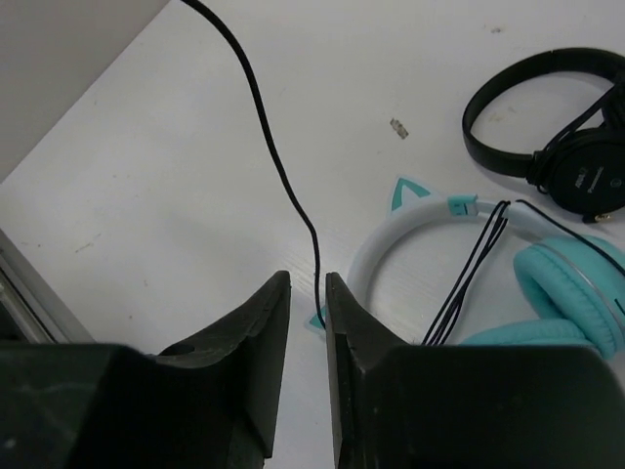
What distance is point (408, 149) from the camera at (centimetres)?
approximately 40.8cm
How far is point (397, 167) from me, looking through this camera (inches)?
approximately 15.8in
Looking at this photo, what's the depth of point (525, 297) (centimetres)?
approximately 31.1cm
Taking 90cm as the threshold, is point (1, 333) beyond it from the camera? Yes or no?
no
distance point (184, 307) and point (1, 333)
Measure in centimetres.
approximately 25.8cm
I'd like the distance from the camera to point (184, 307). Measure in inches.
approximately 16.2in
